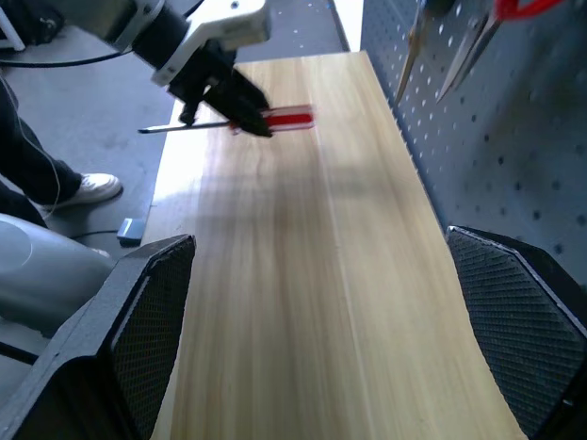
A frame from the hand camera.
Depth check: is the spot at pixel (493, 321) in front of the spot at pixel (458, 13) from the camera's point of view? True or false? True
Depth to the spot at pixel (488, 198), please. About 0.292 m
At what distance from the camera does the spot at pixel (360, 378) appear? About 0.267 m
I need to know which of the spot at pixel (248, 257) and the spot at pixel (415, 124) is farther from the camera. The spot at pixel (415, 124)
Depth of the spot at pixel (435, 312) from the viewer? About 0.297 m
Estimate the true distance between the spot at pixel (488, 198) and the spot at pixel (493, 321). About 0.239 m
For the log: distance between the spot at pixel (360, 378) and the spot at pixel (248, 257)? About 0.139 m
